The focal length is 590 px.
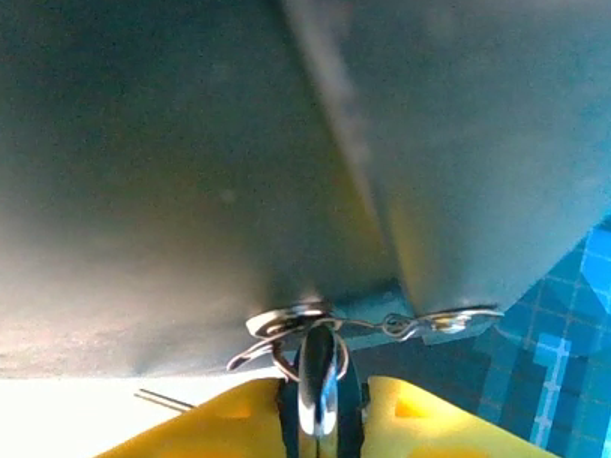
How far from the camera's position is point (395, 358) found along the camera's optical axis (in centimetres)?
66.5

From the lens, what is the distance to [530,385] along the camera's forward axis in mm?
629

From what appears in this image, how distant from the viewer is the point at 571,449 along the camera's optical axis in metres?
0.61

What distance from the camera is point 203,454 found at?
72 millimetres

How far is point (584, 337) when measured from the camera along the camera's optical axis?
62.7 cm

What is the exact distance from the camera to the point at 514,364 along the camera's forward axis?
25.09 inches

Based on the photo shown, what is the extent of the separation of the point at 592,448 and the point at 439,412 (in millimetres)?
625

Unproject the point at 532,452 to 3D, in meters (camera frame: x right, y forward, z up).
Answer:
(0.026, 0.068, -0.026)

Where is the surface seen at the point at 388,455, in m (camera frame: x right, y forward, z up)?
(0.010, 0.069, -0.026)

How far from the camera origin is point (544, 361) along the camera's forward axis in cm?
63.2

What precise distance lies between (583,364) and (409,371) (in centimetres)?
18.5

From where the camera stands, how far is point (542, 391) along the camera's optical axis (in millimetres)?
625

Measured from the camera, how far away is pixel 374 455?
68 mm

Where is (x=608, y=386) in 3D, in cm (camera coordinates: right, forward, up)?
(31.8, 61.1, -16.5)
